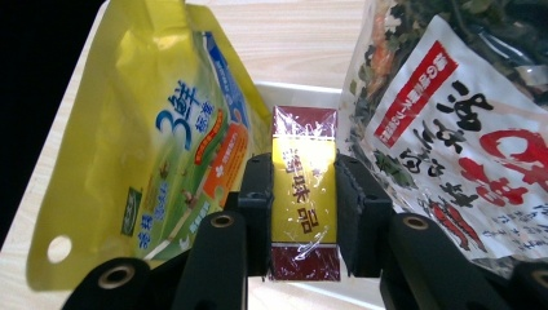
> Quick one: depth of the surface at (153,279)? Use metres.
0.060 m
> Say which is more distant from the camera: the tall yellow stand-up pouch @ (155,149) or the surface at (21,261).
The surface at (21,261)
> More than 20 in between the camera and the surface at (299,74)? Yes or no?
No
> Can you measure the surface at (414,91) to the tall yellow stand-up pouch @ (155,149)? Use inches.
4.6 in
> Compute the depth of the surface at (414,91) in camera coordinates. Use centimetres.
12.5 cm
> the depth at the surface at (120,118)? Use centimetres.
10.2 cm
